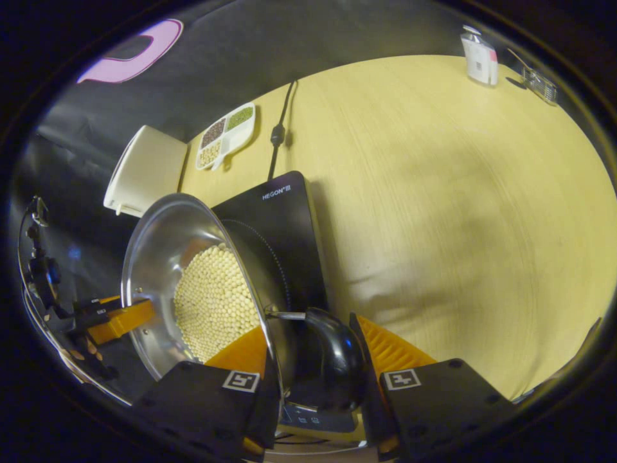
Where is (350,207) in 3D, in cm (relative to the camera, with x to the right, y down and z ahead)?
(4.5, -3.0, 21.8)

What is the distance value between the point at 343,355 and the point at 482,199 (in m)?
0.206

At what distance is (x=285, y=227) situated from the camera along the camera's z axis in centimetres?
19.2

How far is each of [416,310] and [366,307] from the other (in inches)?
1.96

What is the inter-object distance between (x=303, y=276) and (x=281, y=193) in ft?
0.307

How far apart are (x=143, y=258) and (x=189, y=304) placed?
9.7 centimetres

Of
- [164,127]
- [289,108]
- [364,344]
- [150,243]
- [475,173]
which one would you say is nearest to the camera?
[364,344]

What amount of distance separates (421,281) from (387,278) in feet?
0.111

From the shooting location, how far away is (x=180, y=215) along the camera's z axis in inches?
7.75

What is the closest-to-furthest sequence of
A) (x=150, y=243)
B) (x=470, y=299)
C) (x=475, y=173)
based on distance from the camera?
(x=470, y=299) < (x=475, y=173) < (x=150, y=243)

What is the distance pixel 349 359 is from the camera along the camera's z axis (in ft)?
0.265

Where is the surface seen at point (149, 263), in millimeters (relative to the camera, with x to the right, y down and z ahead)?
(-220, 48, 219)

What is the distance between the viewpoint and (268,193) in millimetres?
210

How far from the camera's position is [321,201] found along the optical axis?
9.31 inches

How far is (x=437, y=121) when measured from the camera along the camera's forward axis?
0.193 m

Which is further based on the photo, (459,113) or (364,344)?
(459,113)

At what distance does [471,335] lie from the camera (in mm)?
127

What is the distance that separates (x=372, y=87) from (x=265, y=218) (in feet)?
0.990

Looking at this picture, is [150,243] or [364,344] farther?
[150,243]

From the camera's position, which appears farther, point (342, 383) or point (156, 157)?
point (156, 157)

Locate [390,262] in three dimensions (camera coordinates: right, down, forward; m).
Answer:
(0.079, 0.033, 0.186)

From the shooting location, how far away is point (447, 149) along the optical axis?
0.182m

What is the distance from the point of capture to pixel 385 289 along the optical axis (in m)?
0.181
